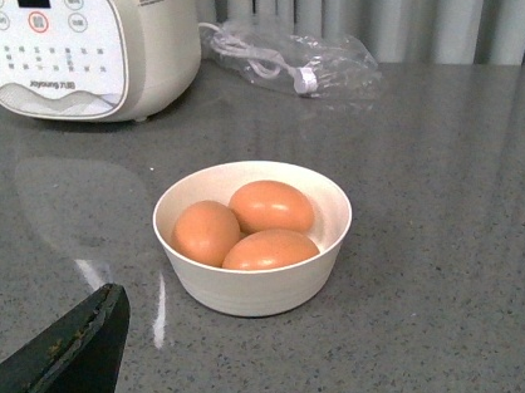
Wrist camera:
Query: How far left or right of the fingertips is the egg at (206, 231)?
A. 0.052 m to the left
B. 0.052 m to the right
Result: A
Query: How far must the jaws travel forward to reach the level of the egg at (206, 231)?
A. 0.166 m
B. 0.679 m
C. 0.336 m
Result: A
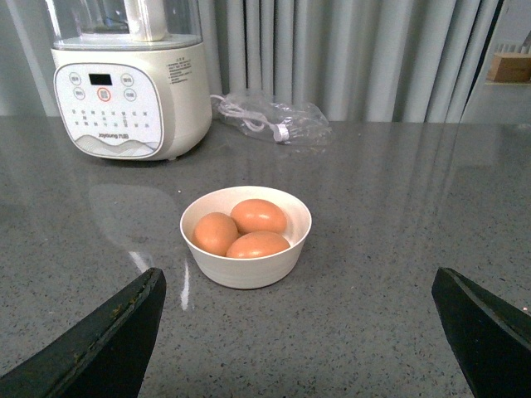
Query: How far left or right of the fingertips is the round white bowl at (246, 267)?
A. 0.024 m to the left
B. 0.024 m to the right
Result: A
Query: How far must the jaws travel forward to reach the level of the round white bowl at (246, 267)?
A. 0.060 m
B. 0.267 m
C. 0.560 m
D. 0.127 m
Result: D
